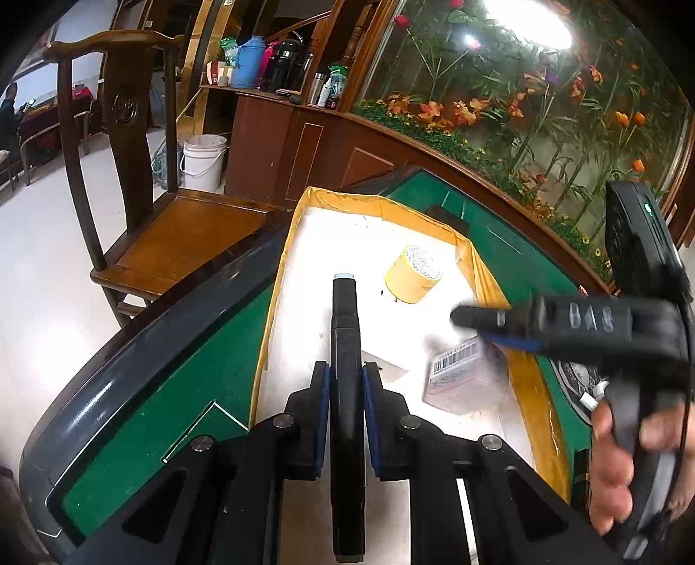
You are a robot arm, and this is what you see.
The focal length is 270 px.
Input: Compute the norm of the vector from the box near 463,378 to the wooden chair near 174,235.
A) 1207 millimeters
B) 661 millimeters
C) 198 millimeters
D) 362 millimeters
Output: B
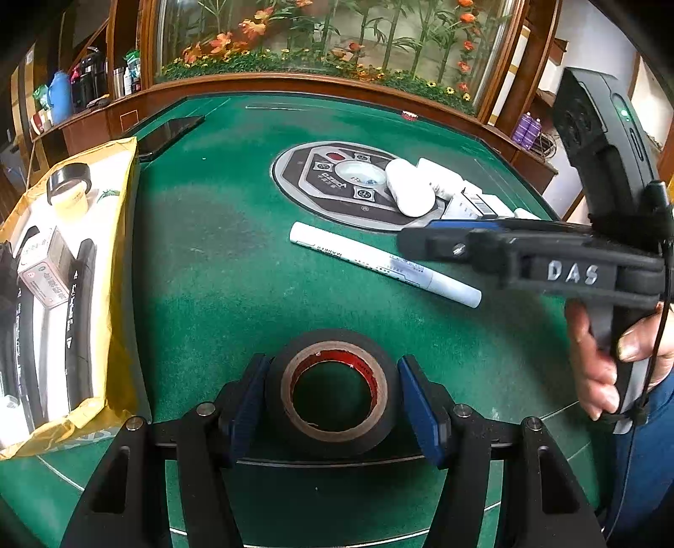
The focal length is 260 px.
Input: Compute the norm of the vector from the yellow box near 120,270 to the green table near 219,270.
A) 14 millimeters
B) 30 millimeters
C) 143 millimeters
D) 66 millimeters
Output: D
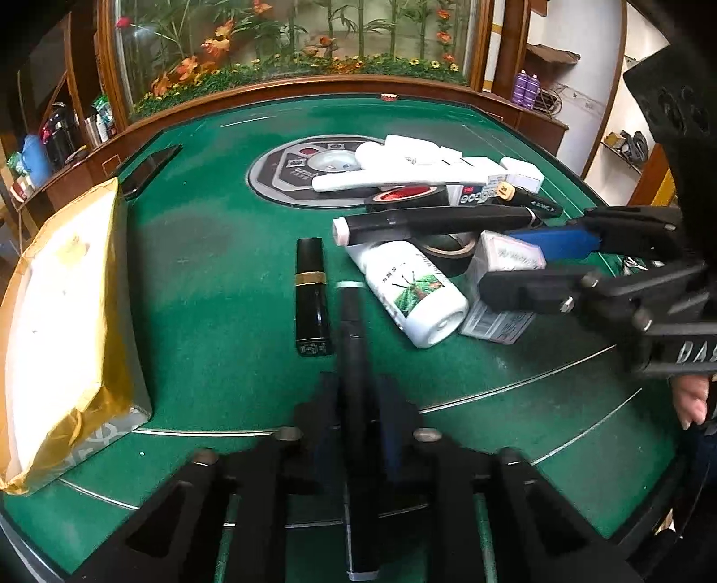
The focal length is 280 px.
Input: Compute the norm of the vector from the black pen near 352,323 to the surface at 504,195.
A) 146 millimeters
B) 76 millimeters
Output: A
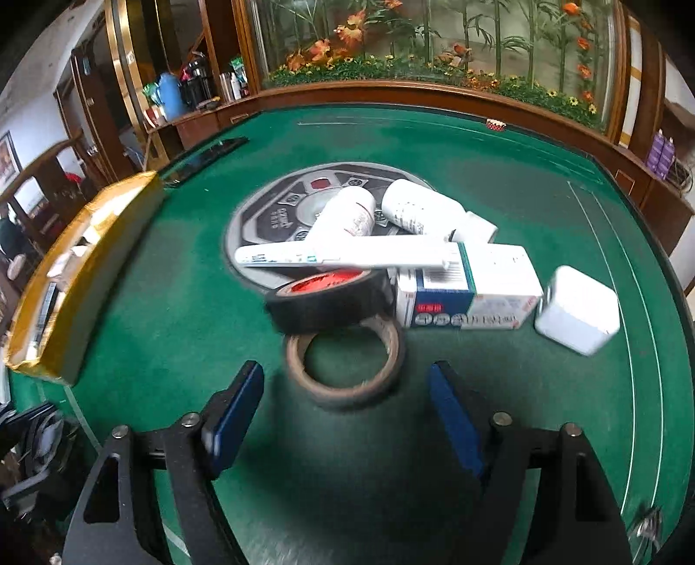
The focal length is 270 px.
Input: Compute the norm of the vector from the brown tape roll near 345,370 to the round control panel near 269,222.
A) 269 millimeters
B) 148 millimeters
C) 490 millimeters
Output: B
